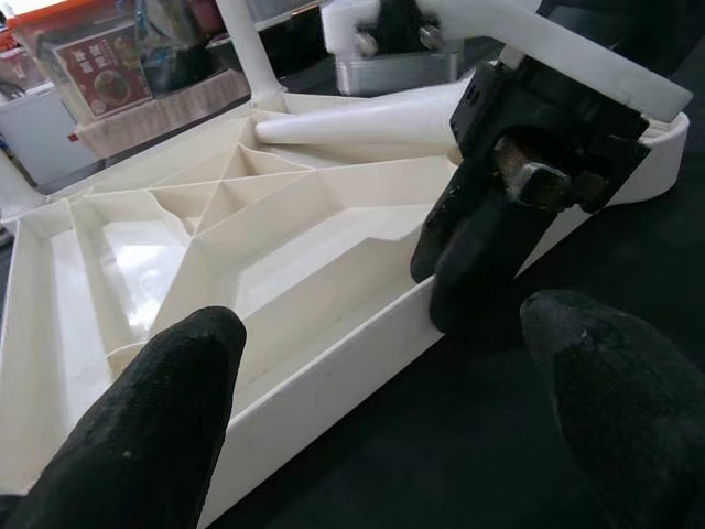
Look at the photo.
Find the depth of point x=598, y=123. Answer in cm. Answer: roughly 13.4cm
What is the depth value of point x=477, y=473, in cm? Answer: roughly 15.4cm
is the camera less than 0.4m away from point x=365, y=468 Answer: yes
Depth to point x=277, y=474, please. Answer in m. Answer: roughly 0.179m
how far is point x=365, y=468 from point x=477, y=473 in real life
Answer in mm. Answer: roughly 40mm
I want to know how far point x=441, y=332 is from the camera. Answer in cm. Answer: roughly 20.3cm
